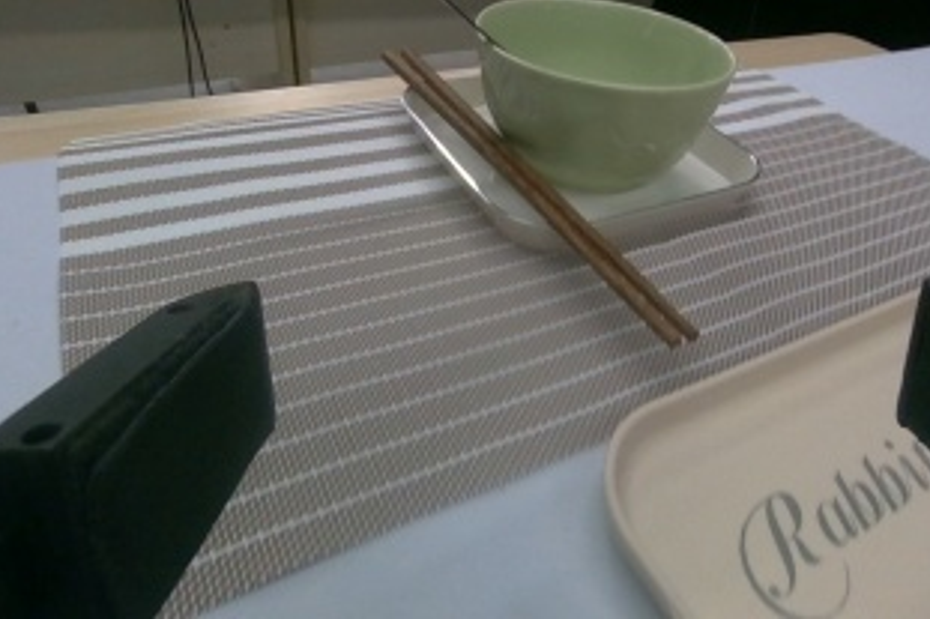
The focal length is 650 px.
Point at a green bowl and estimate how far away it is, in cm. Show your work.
Position in the image: (587, 109)
Endpoints: (485, 94), (722, 94)
Apparent size = 722 - 485 = 237 px
Physical size ≈ 10.2 cm
Distance = focal length × physical size / apparent size = 650 × 10.2 / 237 = 28.0 cm
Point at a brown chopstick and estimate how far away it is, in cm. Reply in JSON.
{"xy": [638, 291], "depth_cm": 23.5}
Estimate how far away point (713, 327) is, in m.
0.251
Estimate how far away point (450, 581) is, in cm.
16.1
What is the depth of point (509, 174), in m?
0.285
